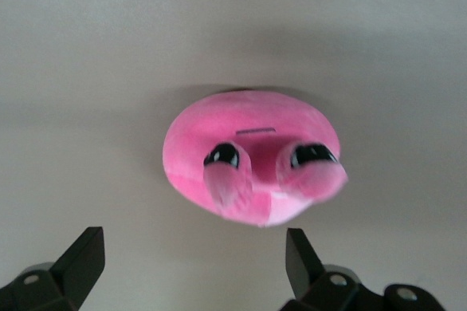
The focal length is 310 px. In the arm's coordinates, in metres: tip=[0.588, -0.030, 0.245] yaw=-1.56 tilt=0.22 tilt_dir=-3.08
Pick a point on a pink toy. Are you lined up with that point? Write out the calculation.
Pink toy: pixel (285, 155)
Going straight down, the gripper lands at: (201, 151)
Gap right in the picture ≈ 0.070 m
Gap up in the picture ≈ 0.009 m
Picture right, in the arm's axes = (cos(yaw), sin(yaw)) = (cos(-1.56), sin(-1.56)) = (0.011, -1.000)
Picture up, in the arm's axes = (-sin(yaw), cos(yaw)) = (1.000, 0.011)
Move = gap right × picture right + gap up × picture up = 0.070 × (0.011, -1.000) + 0.009 × (1.000, 0.011) = (0.010, -0.070) m
Goal = tip + move = (0.588, -0.030) + (0.010, -0.070) = (0.598, -0.100) m
Distance to move = √(0.010² + (-0.070)²) = 0.071 m
Lined up (within 0.02 m)? 0.071 ≥ 0.02, so no
